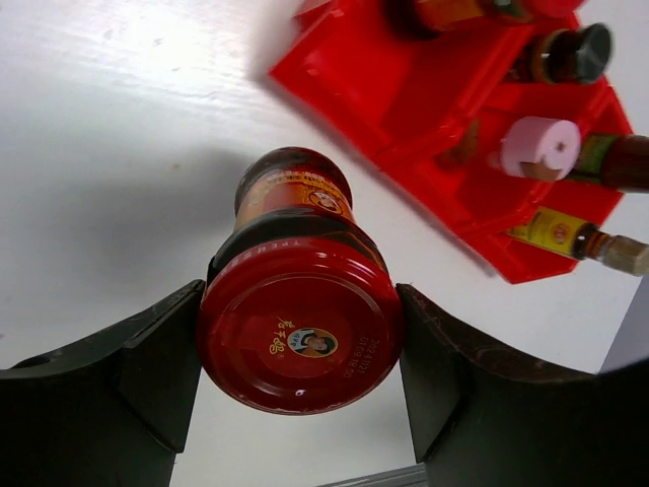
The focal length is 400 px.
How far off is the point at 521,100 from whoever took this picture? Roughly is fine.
About 16 in
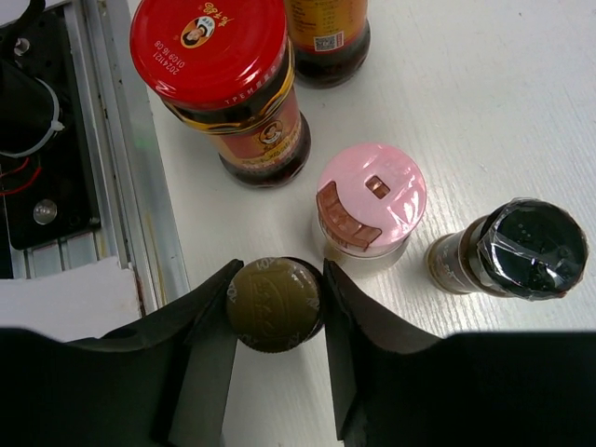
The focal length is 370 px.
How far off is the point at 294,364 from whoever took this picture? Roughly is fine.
About 10 in
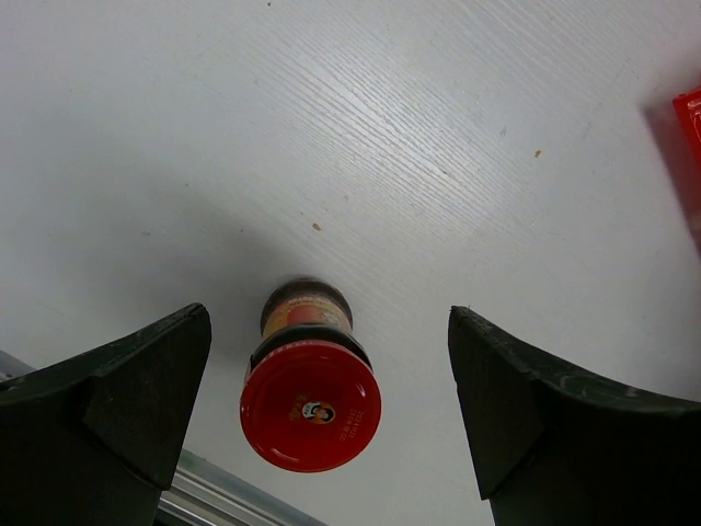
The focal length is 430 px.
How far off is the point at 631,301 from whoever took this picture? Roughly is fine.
About 14 in
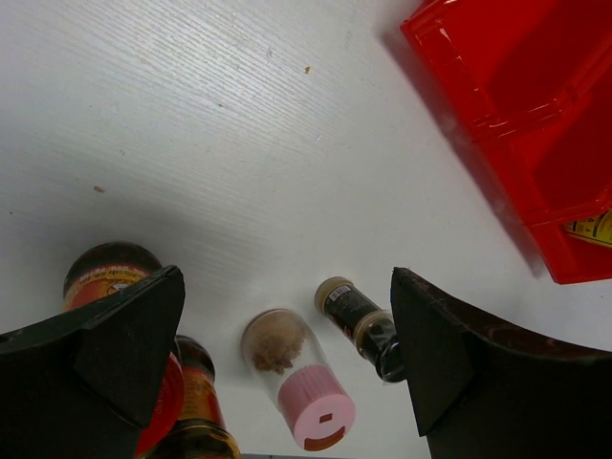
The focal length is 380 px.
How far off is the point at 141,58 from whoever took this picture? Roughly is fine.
About 9 in
